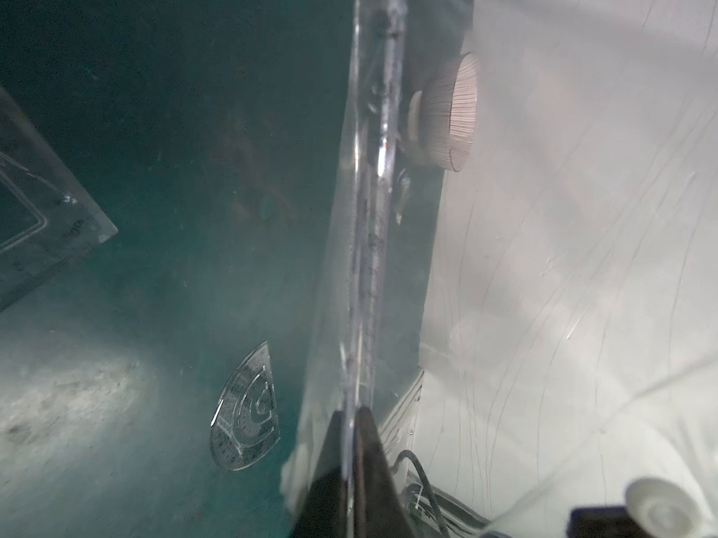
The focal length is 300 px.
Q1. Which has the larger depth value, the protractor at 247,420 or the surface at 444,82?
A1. the surface at 444,82

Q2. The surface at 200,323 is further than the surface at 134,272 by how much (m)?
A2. 0.04 m

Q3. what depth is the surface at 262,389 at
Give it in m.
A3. 0.23 m

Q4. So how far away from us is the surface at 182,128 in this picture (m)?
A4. 0.14 m

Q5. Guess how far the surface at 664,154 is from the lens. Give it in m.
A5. 0.41 m

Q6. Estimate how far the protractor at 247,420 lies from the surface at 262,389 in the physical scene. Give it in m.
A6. 0.02 m

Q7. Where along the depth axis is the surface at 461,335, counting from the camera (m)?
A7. 0.60 m

